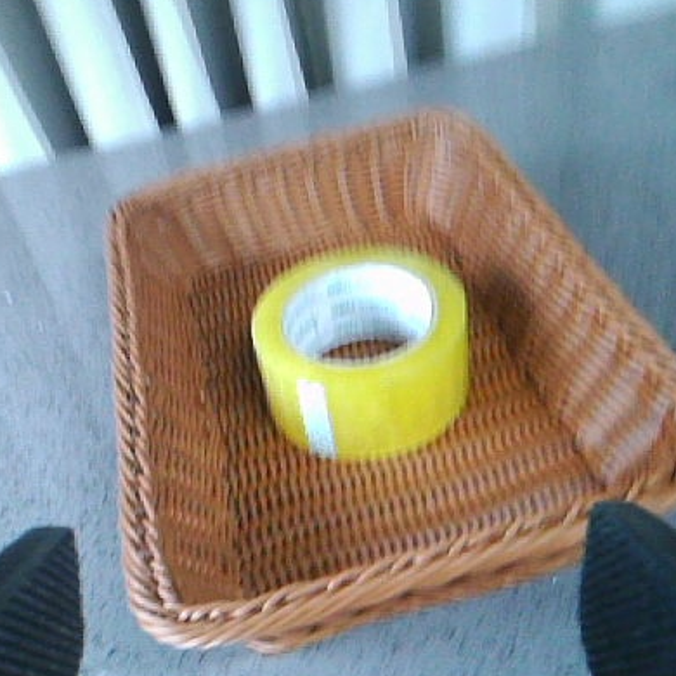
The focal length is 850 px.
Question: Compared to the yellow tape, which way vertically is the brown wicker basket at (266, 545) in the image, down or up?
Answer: Down

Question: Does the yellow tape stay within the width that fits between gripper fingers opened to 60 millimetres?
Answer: No

